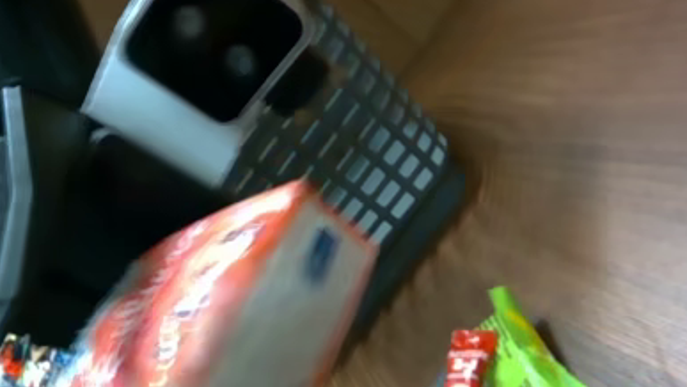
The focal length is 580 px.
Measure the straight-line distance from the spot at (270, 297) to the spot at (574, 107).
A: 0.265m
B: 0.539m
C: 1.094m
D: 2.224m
B
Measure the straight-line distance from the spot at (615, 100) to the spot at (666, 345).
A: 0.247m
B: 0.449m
A
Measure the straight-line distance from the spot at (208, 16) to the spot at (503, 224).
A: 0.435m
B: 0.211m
A
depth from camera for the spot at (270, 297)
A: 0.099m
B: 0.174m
A
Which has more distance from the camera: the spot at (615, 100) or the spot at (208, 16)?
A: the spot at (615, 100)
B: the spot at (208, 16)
A
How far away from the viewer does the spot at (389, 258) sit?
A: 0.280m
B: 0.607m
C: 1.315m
B
